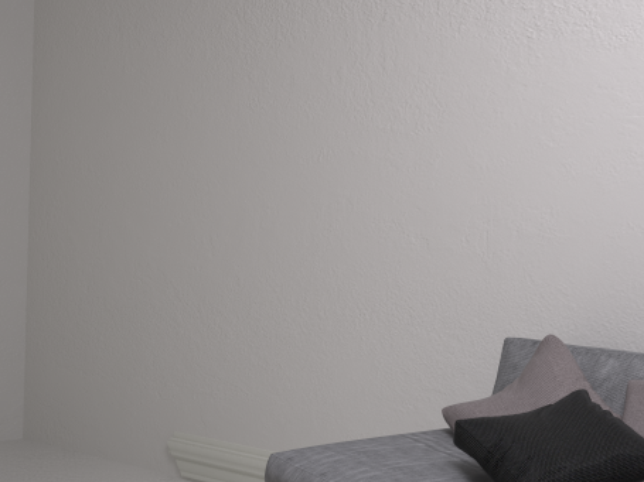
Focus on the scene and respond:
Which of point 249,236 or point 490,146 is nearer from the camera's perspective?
point 490,146

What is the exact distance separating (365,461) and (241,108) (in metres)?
2.32

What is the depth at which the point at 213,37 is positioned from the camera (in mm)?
5333

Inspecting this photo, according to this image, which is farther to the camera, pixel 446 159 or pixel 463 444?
pixel 446 159

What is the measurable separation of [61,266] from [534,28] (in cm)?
296

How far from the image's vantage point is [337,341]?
475 centimetres

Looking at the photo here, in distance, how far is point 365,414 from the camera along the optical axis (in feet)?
15.2

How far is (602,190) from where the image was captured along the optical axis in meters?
3.85

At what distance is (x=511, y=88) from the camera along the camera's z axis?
413 centimetres

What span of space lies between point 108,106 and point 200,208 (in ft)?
2.74

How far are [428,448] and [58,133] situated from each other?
3.40 meters

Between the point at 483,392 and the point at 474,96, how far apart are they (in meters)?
1.01

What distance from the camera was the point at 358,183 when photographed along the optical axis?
15.3ft

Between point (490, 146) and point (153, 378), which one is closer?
point (490, 146)

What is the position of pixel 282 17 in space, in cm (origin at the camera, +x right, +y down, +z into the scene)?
(-15, -88, 501)

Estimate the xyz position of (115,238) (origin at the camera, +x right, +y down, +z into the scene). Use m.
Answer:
(-0.92, -0.01, 5.85)

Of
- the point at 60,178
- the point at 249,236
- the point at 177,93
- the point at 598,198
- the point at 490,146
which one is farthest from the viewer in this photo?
the point at 60,178

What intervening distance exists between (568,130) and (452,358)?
0.91 meters

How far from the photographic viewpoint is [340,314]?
15.5ft

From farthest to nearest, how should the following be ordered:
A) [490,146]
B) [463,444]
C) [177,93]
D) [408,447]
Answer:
[177,93]
[490,146]
[408,447]
[463,444]

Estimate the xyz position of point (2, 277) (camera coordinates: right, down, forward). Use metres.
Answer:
(-1.52, 0.18, 6.32)

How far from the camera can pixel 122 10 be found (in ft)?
19.1

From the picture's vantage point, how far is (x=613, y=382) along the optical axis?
3398mm
